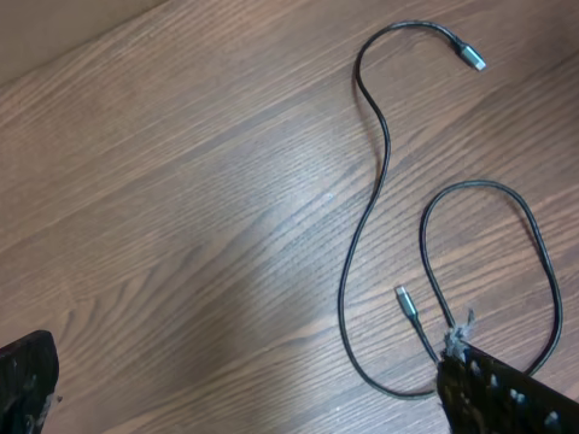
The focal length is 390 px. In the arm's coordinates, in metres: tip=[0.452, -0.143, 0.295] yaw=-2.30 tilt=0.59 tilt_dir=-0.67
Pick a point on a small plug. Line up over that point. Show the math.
Small plug: at (467, 53)
Where the gripper would land: (262, 291)
Error right in the picture: about 0.208 m
Error up in the picture: about 0.244 m
Picture right, in the arm's axes = (cos(yaw), sin(yaw)) = (cos(-2.30), sin(-2.30)) = (-0.666, -0.746)
Picture up, in the arm's axes = (-sin(yaw), cos(yaw)) = (0.746, -0.666)
Move = error right * picture right + error up * picture up = 0.208 * (-0.666, -0.746) + 0.244 * (0.746, -0.666) = (0.043, -0.318) m
Goal = tip + move = (0.452, -0.143) + (0.043, -0.318) = (0.495, -0.461) m
Distance to move = sqrt(0.043^2 + (-0.318)^2) = 0.321 m
Lined up already (within 0.02 m)? 0.321 >= 0.02, so no
